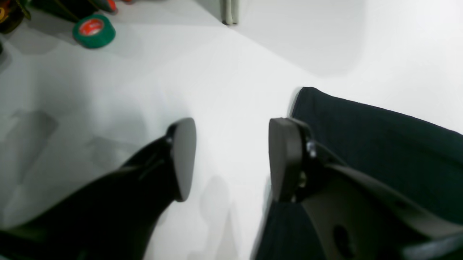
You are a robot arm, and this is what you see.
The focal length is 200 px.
> Across, is the green tape roll bigger than 3 cm? Answer yes or no.
yes
> In this picture, how far from the camera is the black cloth? A rough figure will do.
Close to 21 cm.
